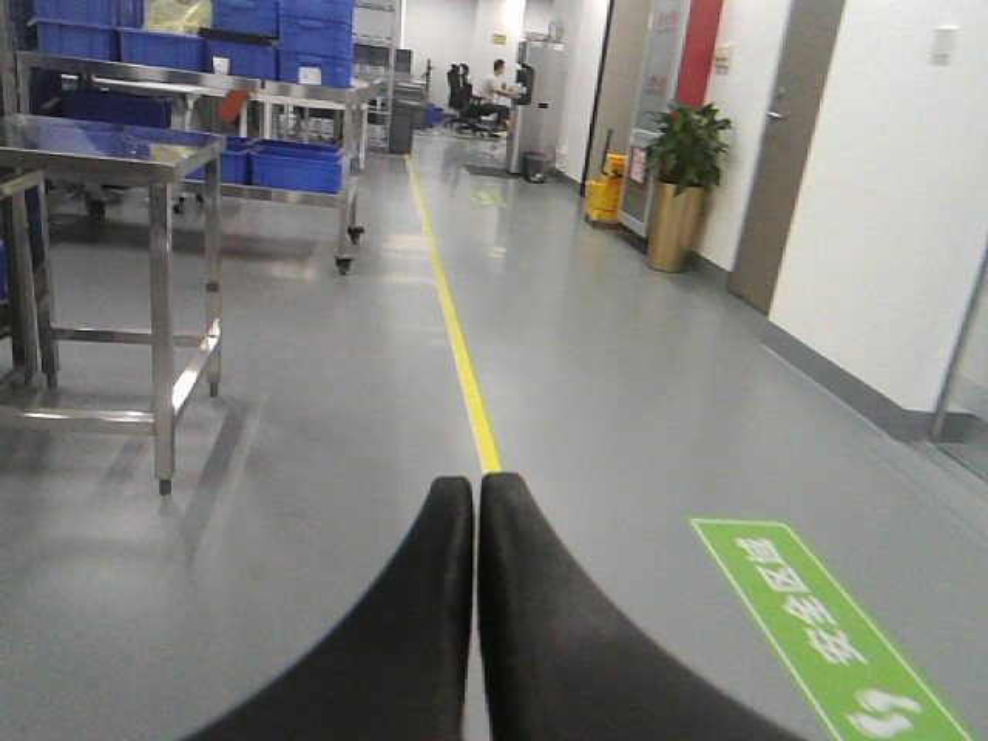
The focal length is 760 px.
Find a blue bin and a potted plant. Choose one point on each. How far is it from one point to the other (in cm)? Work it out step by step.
Blue bin: at (142, 47), depth ≈ 339.3 cm
Potted plant: at (684, 155), depth ≈ 441.5 cm
Offset across the image ≈ 268.4 cm
Depth offset = 441.5 − 339.3 = 102.2 cm
Distance = √(offset across the image² + depth offset²) = √(268.4² + 102.2²) = 287.2 cm
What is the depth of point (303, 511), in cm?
177.8
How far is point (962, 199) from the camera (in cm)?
245.2
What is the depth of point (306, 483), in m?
1.890
